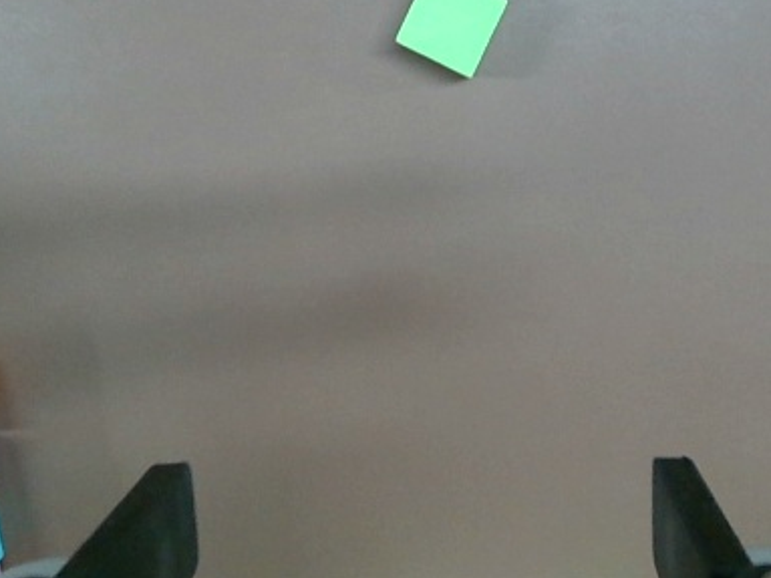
Along the gripper's own up/down axis, how far is the green cube from the gripper's pointing line (centimetres)? Use a full sentence. The up/down offset of the green cube from the tool axis, in the tool frame, is 12.6 cm up.
Tool tip moves 20 cm along its heading. Still short of the green cube afterwards? Yep
